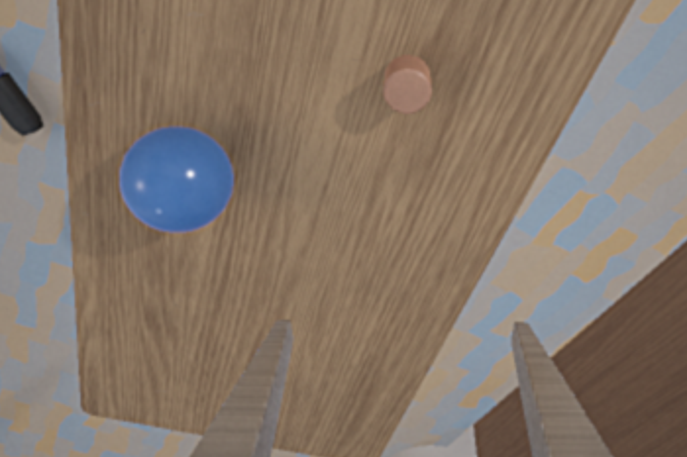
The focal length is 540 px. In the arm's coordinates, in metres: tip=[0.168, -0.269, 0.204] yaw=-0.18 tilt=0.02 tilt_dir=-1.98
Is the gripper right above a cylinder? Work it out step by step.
Cylinder: at (407, 85)
Where the gripper would land: (403, 86)
Gap right in the picture ≈ 0.002 m
Gap up in the picture ≈ 0.001 m
Picture right, in the arm's axes = (cos(yaw), sin(yaw)) = (cos(-0.18), sin(-0.18)) = (0.984, -0.179)
Picture up, in the arm's axes = (-sin(yaw), cos(yaw)) = (0.179, 0.984)
Move = gap right × picture right + gap up × picture up = 0.002 × (0.984, -0.179) + 0.001 × (0.179, 0.984) = (0.002, 0.001) m
Target = tip + move = (0.168, -0.269) + (0.002, 0.001) = (0.170, -0.268) m
Length of the move = √(0.002² + 0.001²) = 0.002 m
Lined up (within 0.02 m)? 0.002 < 0.02, so yes
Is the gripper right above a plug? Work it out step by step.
Plug: at (2, 91)
Where the gripper would land: (403, 86)
Gap right in the picture ≈ -0.208 m
Gap up in the picture ≈ -0.005 m
Picture right, in the arm's axes = (cos(yaw), sin(yaw)) = (cos(-0.18), sin(-0.18)) = (0.984, -0.179)
Picture up, in the arm's axes = (-sin(yaw), cos(yaw)) = (0.179, 0.984)
Move = gap right × picture right + gap up × picture up = -0.208 × (0.984, -0.179) + (-0.005) × (0.179, 0.984) = (-0.206, 0.032) m
Target = tip + move = (0.168, -0.269) + (-0.206, 0.032) = (-0.038, -0.237) m
Length of the move = √((-0.206)² + 0.032²) = 0.208 m
Lined up (within 0.02 m)? 0.208 ≥ 0.02, so no
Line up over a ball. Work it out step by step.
Ball: at (175, 179)
Where the gripper would land: (403, 86)
Gap right in the picture ≈ -0.112 m
Gap up in the picture ≈ -0.035 m
Picture right, in the arm's axes = (cos(yaw), sin(yaw)) = (cos(-0.18), sin(-0.18)) = (0.984, -0.179)
Picture up, in the arm's axes = (-sin(yaw), cos(yaw)) = (0.179, 0.984)
Move = gap right × picture right + gap up × picture up = -0.112 × (0.984, -0.179) + (-0.035) × (0.179, 0.984) = (-0.116, -0.014) m
Target = tip + move = (0.168, -0.269) + (-0.116, -0.014) = (0.052, -0.283) m
Length of the move = √((-0.116)² + (-0.014)²) = 0.117 m
Lined up before moving (within 0.02 m)? 0.117 ≥ 0.02, so no
